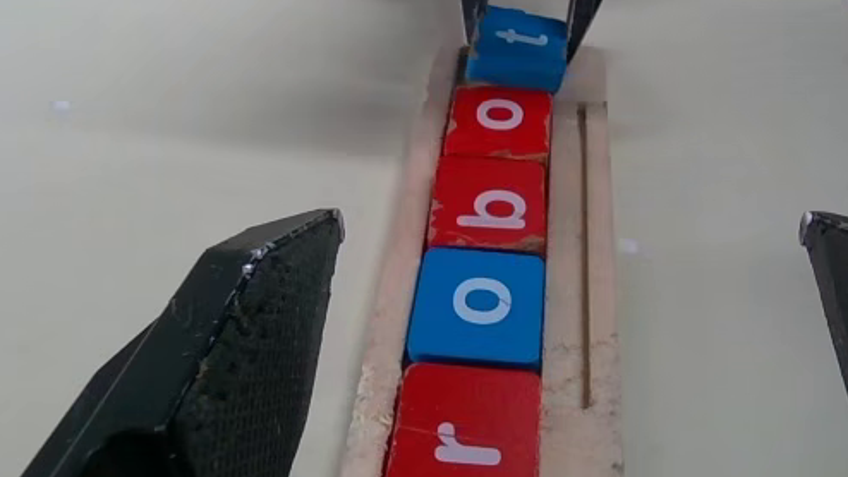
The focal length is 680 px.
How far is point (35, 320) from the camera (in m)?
0.165
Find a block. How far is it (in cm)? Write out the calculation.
Location: (464, 445)
Edge pixels: (391, 437), (537, 449)
Size in pixels = sqrt((537 - 391)^2 + (449 - 437)^2) = 146 px
True size: about 3.0 cm
Depth = focal length * true size / size in pixels = 680 * 3.0 / 146 = 14.0 cm
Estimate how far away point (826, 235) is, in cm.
9.7
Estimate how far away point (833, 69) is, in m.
0.245
